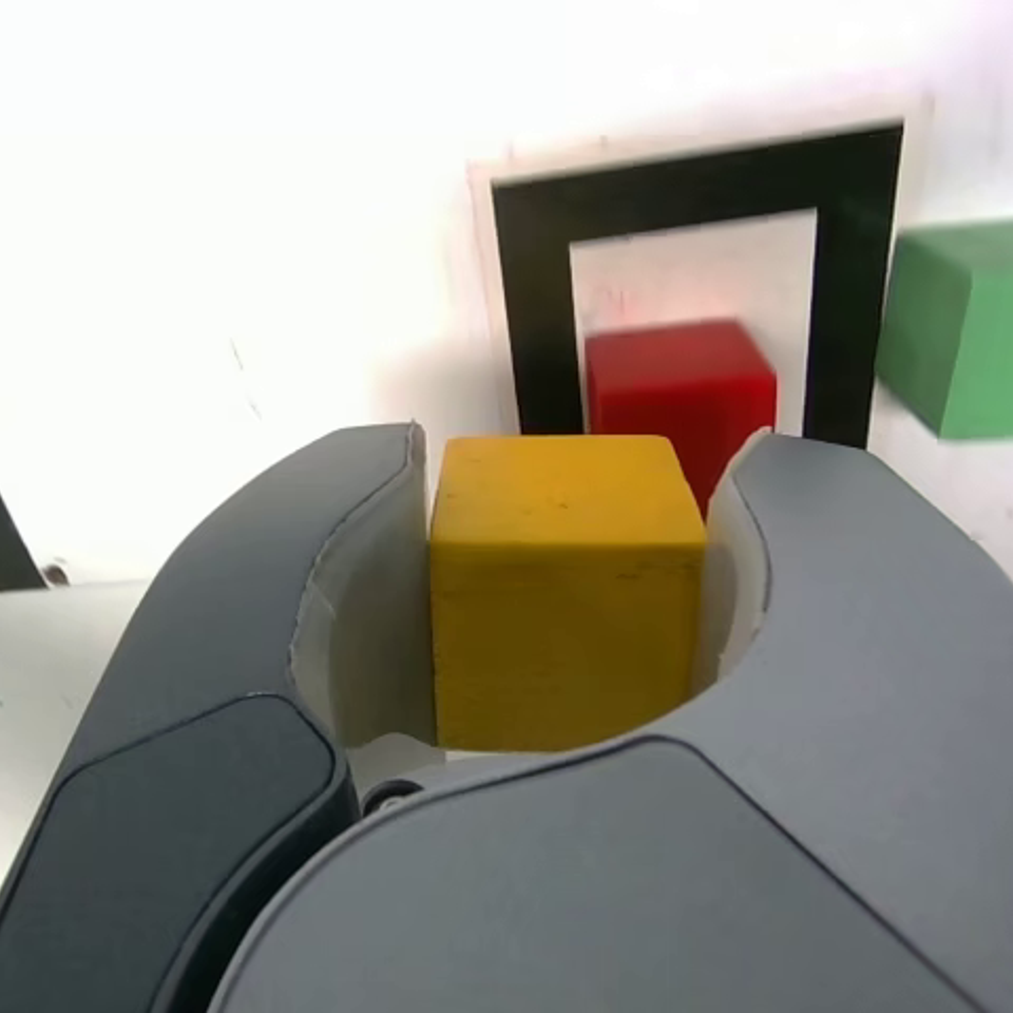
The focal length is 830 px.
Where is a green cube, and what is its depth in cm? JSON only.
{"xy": [990, 349], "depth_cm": 17.8}
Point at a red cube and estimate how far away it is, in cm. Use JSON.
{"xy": [695, 385], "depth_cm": 18.9}
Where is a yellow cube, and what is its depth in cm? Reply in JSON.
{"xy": [583, 642], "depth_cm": 11.9}
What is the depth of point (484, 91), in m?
0.20
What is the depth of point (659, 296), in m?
0.22
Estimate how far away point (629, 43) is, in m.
0.19
